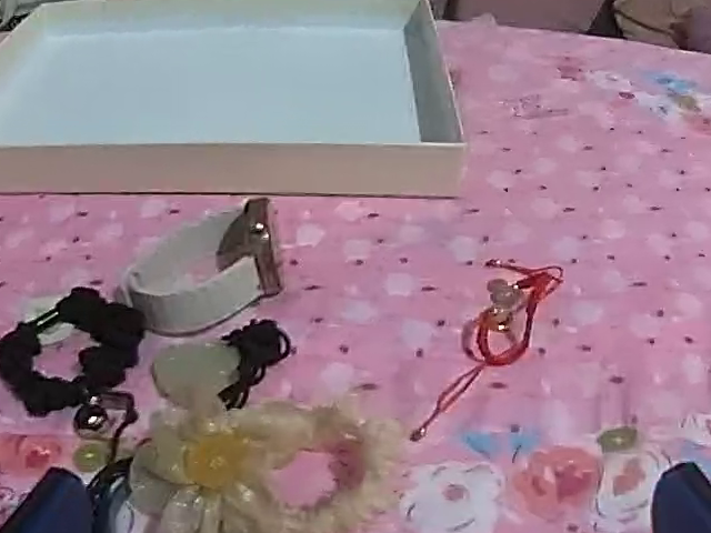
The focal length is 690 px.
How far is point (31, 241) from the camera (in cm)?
33.4
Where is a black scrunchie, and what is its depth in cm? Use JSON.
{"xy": [116, 323], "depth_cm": 27.4}
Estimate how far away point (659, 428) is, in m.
0.255
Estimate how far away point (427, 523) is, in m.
0.225
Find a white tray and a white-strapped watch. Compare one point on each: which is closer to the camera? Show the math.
White tray: pixel (239, 92), depth ≈ 45.6 cm
White-strapped watch: pixel (201, 288), depth ≈ 27.4 cm
Comparison: 27.4 < 45.6
Answer: white-strapped watch
